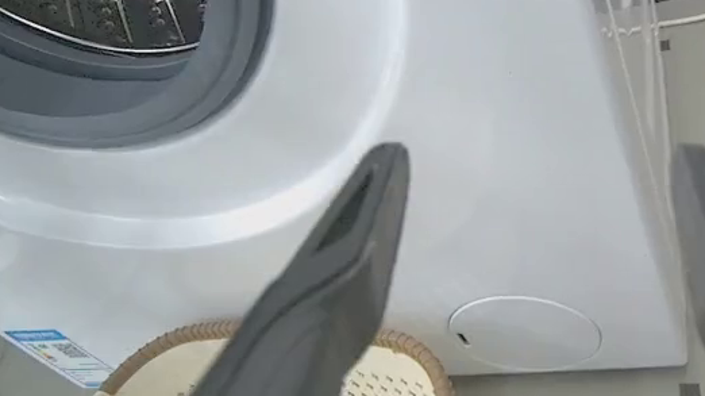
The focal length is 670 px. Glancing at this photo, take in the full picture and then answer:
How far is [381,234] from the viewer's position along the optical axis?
0.311 feet

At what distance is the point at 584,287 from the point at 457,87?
0.594ft

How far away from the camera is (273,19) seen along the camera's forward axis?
0.351 metres

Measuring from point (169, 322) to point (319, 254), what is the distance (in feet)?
1.754

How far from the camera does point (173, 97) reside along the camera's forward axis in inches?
16.21

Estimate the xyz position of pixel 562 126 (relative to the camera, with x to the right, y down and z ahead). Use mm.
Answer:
(103, -35, 318)

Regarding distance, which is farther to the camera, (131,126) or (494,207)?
(131,126)

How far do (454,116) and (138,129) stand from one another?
0.688 feet

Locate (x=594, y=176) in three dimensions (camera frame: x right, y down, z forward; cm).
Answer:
(12.7, -1.1, 33.9)

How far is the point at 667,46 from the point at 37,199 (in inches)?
26.40

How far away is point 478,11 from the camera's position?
28.2 centimetres

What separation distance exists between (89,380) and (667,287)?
582 mm

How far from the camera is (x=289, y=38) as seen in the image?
35.5cm

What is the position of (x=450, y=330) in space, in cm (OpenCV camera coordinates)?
(7.2, 9.8, 50.3)

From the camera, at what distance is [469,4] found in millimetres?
280

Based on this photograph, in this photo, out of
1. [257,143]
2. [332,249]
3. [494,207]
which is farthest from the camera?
[257,143]

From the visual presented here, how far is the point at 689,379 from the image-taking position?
494mm

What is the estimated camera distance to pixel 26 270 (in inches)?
23.33

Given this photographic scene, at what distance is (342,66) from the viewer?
355mm

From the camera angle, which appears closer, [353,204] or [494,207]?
[353,204]

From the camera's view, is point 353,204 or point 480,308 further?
point 480,308

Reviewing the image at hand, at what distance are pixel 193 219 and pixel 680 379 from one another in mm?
384

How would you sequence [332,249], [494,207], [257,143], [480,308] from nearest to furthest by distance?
[332,249]
[494,207]
[257,143]
[480,308]
